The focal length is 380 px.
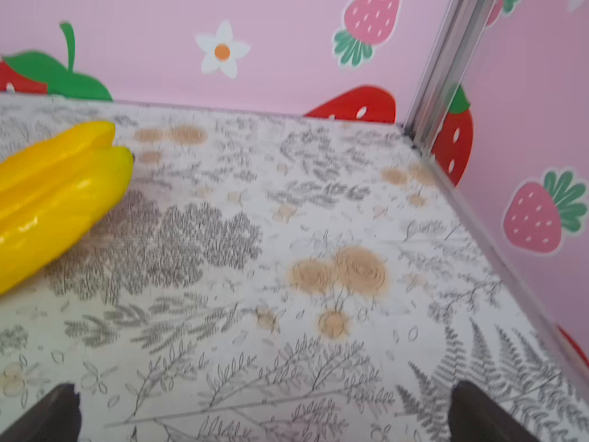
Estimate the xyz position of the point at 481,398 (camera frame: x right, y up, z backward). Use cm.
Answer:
(4.0, -3.6, -9.0)

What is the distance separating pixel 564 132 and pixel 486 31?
0.159m

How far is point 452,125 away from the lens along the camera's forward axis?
1.641 feet

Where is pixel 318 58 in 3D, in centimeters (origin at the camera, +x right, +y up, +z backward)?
(2.8, 18.9, -46.3)

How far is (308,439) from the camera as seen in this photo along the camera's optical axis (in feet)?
0.698

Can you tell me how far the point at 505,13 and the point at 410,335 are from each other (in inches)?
13.60

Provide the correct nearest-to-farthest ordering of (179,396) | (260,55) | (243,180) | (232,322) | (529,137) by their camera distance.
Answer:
(179,396), (232,322), (243,180), (529,137), (260,55)

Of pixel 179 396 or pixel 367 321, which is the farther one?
pixel 367 321

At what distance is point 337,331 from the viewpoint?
26.2cm

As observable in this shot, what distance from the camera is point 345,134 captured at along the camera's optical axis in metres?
0.455

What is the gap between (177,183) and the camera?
1.101ft

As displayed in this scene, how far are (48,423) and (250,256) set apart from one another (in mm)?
213

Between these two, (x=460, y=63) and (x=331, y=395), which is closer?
(x=331, y=395)

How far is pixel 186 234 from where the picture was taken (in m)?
0.296

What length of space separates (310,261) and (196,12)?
295mm

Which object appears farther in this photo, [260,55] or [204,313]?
[260,55]

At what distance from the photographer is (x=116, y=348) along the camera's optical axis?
0.223m

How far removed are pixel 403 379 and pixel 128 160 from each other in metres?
0.214

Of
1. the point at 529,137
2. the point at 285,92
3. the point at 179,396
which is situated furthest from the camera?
the point at 285,92

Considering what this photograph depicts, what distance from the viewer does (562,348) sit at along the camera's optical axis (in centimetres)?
34.6

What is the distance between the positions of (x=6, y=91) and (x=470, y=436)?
1.772 ft

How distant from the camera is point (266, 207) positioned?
1.106 feet

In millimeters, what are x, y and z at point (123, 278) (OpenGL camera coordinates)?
(-118, -37, -257)
